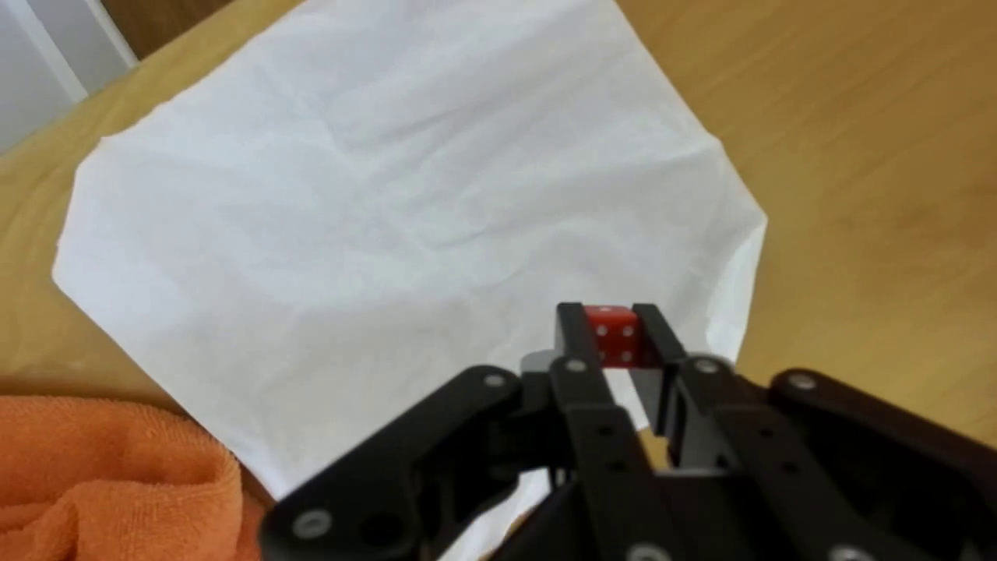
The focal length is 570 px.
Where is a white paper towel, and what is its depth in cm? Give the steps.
Location: (374, 202)
Edge pixels: (85, 312), (703, 127)
Size in pixels = sqrt((703 - 85)^2 + (312 - 127)^2) = 645 px
Physical size: about 22.3 cm
Distance = focal length * physical size / size in pixels = 570 * 22.3 / 645 = 19.7 cm
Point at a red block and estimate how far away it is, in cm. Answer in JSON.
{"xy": [618, 336], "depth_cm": 15.6}
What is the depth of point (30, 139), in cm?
20.1
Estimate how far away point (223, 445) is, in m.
0.210
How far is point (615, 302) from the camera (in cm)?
20.3
